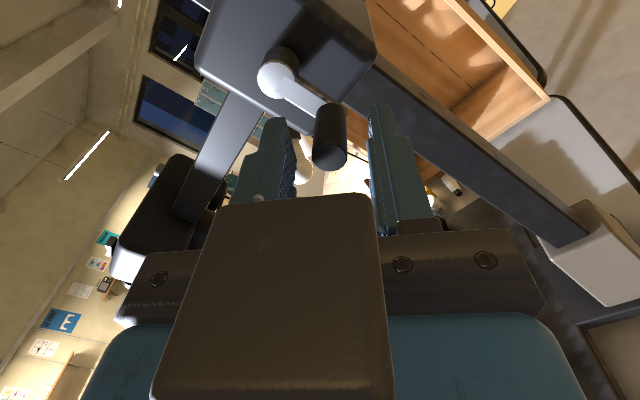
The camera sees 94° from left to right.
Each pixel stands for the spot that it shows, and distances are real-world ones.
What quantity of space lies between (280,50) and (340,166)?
7.1 cm

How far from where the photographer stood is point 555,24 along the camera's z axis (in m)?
1.606

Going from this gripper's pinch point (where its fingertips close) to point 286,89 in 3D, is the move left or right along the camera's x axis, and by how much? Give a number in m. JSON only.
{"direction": "left", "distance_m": 0.023}

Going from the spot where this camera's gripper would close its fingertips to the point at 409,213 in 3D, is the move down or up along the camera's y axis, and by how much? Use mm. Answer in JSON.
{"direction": "down", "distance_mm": 38}

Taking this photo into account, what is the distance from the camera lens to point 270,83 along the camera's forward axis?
0.158 meters

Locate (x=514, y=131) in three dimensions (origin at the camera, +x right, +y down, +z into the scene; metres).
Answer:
(0.408, -0.144, 0.629)

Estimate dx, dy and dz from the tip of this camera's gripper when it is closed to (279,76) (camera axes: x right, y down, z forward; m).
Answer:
(-0.026, -0.030, 0.000)

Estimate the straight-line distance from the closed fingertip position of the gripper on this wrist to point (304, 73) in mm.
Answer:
48

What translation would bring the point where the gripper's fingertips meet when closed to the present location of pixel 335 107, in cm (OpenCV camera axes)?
(0.3, -1.6, 0.6)

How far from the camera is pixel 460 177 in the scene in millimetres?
269

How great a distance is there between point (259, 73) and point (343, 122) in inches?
1.96

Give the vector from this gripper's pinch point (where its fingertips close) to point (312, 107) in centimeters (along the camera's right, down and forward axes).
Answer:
(-0.9, -1.8, 1.2)

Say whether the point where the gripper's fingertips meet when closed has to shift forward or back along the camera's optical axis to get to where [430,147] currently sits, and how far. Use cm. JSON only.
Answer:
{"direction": "forward", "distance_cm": 9.3}

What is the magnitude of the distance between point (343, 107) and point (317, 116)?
0.019 meters

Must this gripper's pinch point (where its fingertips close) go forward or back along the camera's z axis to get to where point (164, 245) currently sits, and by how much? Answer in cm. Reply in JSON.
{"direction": "forward", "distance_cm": 14.7}

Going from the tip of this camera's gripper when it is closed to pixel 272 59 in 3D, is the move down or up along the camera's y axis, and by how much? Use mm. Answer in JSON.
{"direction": "up", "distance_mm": 37}

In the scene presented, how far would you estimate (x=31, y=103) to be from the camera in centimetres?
461.3

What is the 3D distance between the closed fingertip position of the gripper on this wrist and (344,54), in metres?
0.050

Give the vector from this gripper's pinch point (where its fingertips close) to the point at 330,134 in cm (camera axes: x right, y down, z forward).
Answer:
(0.0, 0.3, -1.2)

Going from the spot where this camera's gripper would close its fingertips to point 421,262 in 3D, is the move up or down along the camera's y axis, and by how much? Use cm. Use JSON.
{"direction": "down", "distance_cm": 4.8}
